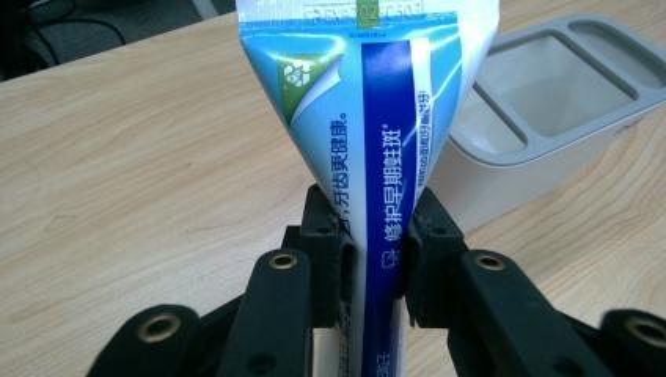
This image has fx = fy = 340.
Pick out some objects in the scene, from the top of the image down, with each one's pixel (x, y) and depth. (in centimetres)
1. black cable: [36, 62], 122.9 cm
2. gray plastic organizer: [545, 99], 21.9 cm

